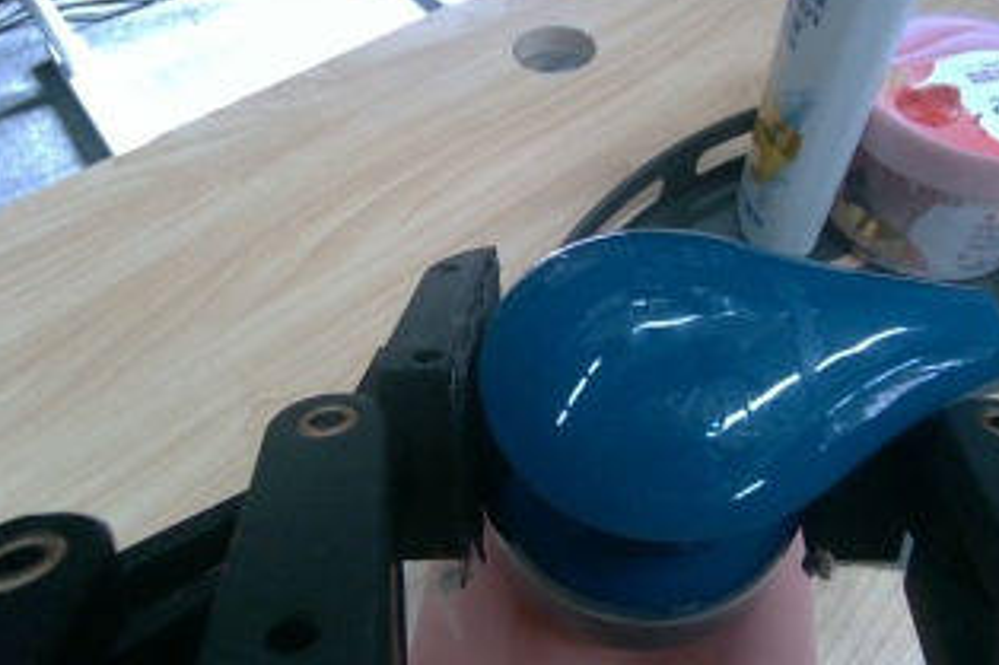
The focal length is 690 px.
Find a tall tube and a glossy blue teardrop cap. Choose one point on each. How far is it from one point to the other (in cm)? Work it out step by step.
Tall tube: pixel (835, 58), depth ≈ 22.9 cm
Glossy blue teardrop cap: pixel (714, 377), depth ≈ 7.0 cm
Difference across the image ≈ 11.3 cm
Depth difference = 22.9 - 7.0 = 15.9 cm
Total distance = √(difference across the image² + depth difference²) = √(11.3² + 15.9²) = 19.5 cm
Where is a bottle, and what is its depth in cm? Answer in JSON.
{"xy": [637, 625], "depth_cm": 7.9}
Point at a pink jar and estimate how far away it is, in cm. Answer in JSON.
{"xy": [984, 141], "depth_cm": 24.8}
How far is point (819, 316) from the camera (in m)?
0.075
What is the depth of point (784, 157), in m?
0.266
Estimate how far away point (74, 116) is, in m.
1.355
